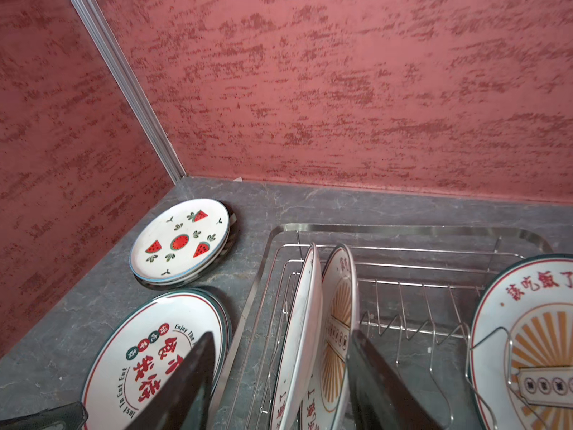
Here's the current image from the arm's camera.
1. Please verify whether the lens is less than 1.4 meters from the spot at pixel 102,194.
yes
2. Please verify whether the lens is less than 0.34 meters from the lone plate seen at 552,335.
yes
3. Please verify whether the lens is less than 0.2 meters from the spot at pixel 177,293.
no
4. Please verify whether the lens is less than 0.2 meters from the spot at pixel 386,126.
no
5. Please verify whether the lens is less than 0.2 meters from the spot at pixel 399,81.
no
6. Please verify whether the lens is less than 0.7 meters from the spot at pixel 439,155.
yes
